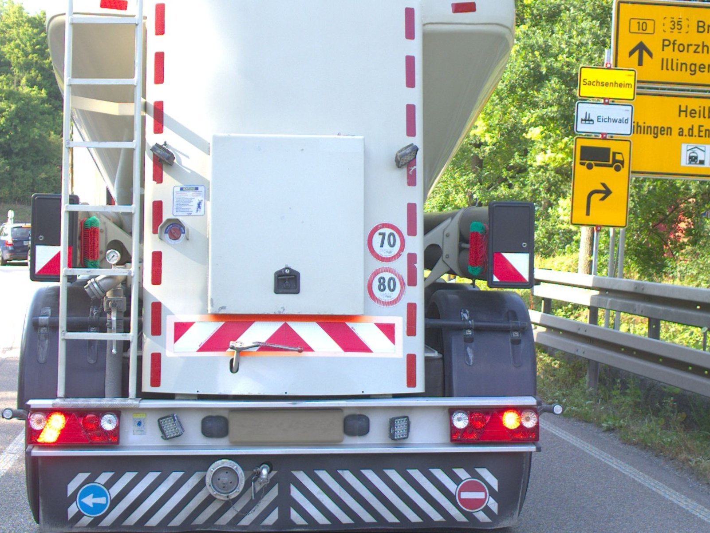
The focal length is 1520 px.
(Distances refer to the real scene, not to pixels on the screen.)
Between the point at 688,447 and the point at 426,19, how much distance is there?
449cm

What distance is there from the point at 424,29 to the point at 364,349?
63.1 inches

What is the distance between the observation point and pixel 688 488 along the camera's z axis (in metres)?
9.49

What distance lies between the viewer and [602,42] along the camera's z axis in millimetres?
23212

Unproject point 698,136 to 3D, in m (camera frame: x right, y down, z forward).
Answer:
(3.98, -1.50, 17.66)

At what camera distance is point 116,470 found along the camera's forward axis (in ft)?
23.3

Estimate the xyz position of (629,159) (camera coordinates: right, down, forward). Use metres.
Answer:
(2.75, -1.06, 15.31)

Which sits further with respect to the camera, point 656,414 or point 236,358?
point 656,414

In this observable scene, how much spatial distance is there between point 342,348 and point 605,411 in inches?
236

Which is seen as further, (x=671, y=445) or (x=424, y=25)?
(x=671, y=445)

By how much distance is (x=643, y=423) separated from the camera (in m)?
11.8

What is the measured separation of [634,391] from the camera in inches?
530

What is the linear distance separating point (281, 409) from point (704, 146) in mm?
9844

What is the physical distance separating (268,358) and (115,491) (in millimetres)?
944

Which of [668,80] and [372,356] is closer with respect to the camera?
[372,356]

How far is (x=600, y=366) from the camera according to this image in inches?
557

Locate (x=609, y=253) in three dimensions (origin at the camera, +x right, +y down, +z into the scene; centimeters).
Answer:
(511, -25, 3065)

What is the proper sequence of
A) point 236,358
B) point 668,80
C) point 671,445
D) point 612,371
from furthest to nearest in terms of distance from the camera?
point 668,80 → point 612,371 → point 671,445 → point 236,358

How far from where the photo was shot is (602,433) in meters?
12.0

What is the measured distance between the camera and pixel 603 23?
23.9 m

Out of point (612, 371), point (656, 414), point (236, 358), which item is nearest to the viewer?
point (236, 358)

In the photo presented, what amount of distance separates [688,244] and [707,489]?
77.1 ft

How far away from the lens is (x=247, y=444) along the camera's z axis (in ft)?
23.5
